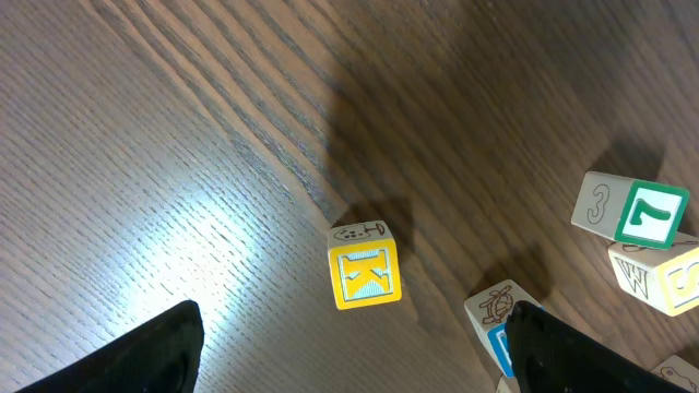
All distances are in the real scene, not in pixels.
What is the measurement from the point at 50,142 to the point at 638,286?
30.1 centimetres

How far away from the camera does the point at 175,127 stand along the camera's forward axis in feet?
0.545

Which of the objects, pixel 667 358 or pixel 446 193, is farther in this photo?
pixel 667 358

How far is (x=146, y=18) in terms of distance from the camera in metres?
0.156

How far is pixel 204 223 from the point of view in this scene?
177 mm

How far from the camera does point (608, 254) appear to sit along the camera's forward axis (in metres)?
0.196

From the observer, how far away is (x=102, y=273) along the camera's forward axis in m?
0.178

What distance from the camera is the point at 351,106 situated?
0.170 meters

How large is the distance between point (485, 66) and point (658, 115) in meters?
0.097

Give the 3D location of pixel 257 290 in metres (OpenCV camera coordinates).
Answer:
(-0.050, 0.049, 0.186)

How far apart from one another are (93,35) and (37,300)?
135 millimetres

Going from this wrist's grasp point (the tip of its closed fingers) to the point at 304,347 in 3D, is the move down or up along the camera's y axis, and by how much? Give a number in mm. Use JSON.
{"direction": "down", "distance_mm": 49}

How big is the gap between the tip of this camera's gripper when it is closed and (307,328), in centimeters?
10.7

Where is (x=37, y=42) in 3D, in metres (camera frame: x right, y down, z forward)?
(-0.139, -0.068, 0.155)

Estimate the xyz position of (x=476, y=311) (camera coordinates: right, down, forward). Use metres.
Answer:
(0.065, 0.060, 0.185)

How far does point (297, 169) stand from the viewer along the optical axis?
174 millimetres

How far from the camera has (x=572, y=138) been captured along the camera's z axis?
0.593 ft

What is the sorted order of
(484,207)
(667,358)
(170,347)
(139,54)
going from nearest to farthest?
(170,347)
(139,54)
(484,207)
(667,358)

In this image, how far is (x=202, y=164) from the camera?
170mm

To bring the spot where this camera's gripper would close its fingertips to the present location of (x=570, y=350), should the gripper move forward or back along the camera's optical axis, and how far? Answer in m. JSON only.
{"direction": "back", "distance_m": 0.026}

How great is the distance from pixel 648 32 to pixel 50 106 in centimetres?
28.6

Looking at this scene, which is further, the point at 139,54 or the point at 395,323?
the point at 395,323

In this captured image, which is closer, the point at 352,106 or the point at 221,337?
the point at 352,106

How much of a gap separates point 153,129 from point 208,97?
0.099 ft

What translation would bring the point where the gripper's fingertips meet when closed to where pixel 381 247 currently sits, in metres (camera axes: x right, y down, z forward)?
(0.014, -0.012, 0.059)

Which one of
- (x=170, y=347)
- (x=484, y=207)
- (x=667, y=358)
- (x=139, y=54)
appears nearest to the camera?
(x=170, y=347)

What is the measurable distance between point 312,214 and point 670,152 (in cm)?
19.1
